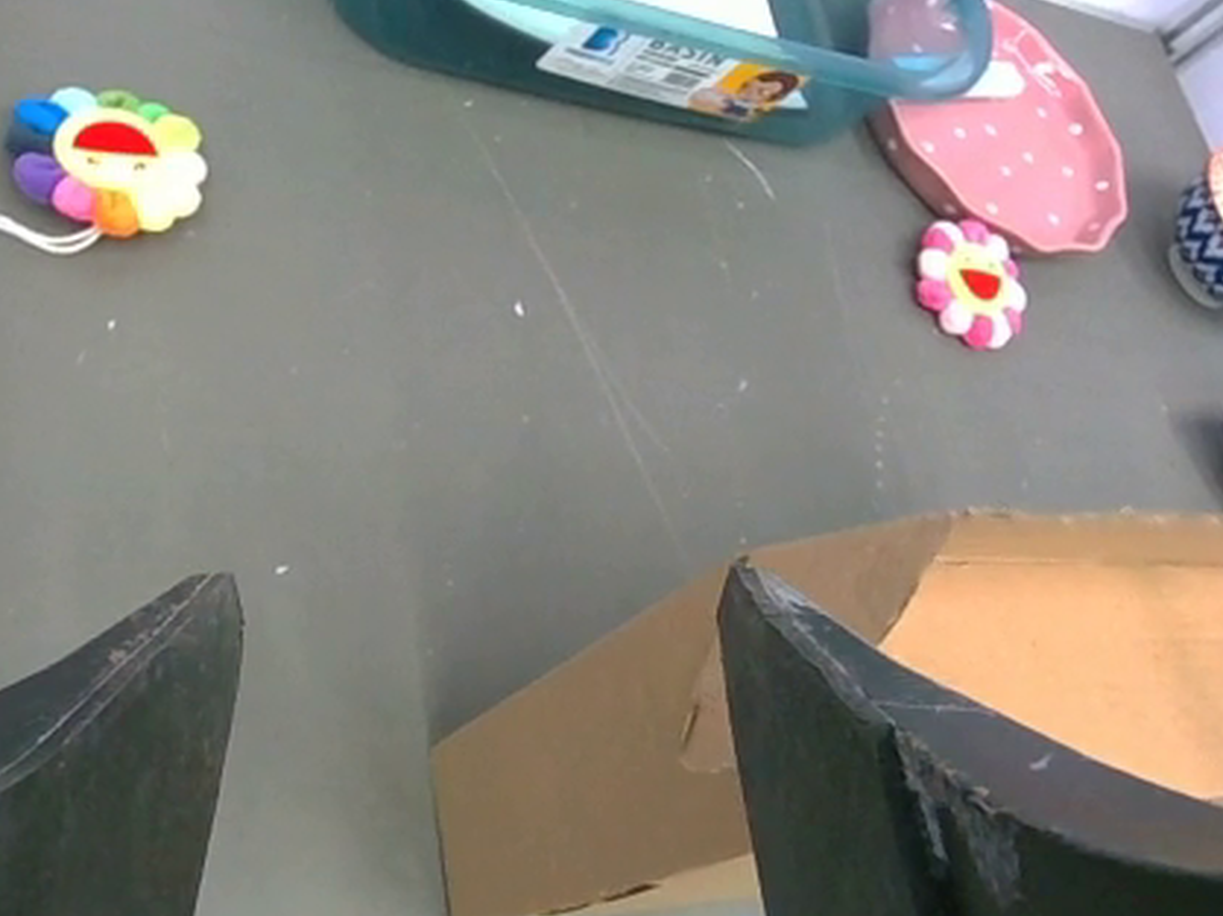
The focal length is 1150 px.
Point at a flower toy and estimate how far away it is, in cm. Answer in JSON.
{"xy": [112, 159], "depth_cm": 41.1}
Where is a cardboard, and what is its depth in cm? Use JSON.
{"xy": [1198, 654], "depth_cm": 28.2}
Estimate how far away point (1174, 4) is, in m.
0.851
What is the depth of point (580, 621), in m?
0.435
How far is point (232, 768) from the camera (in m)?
0.362
